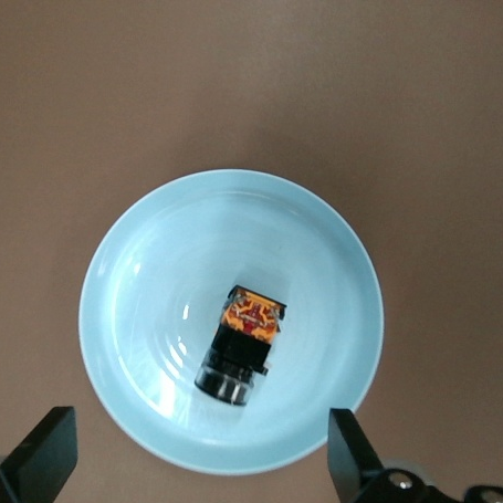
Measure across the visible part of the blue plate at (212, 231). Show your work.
Physical span ≈ 18.7 cm
Edge pixels: (126, 432), (334, 210)
Span in pixels = √((334 − 126)² + (432 − 210)²) = 304 px
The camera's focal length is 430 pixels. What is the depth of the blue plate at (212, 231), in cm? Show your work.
Distance = focal length × physical span ÷ span in pixels = 430 × 18.7 ÷ 304 = 26.5 cm
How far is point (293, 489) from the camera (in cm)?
28.0
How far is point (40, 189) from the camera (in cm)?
28.1
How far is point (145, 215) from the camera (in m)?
0.27
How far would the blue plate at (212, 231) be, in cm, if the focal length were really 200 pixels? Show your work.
Distance = focal length × physical span ÷ span in pixels = 200 × 18.7 ÷ 304 = 12.3 cm
